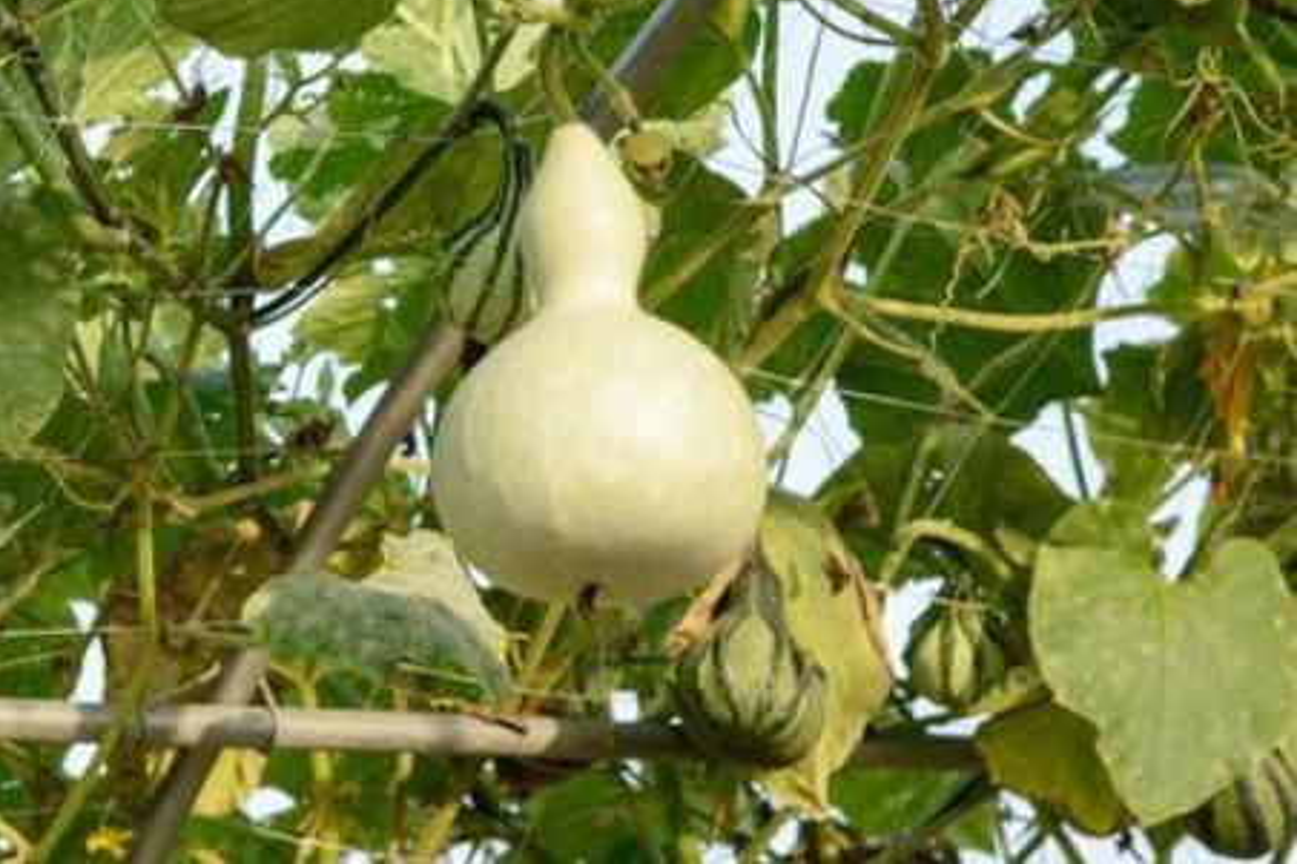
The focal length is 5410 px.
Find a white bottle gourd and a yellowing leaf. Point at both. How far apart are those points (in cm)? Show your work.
White bottle gourd: at (595, 417), depth ≈ 239.0 cm
Yellowing leaf: at (827, 638), depth ≈ 324.6 cm
Offset across the image ≈ 21.1 cm
Depth offset = 324.6 - 239.0 = 85.6 cm
Distance = √(offset across the image² + depth offset²) = √(21.1² + 85.6²) = 88.2 cm
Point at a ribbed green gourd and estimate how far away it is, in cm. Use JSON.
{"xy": [753, 681], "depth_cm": 309.7}
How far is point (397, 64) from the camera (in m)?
3.427
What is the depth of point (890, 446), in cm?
358.8
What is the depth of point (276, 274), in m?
3.069
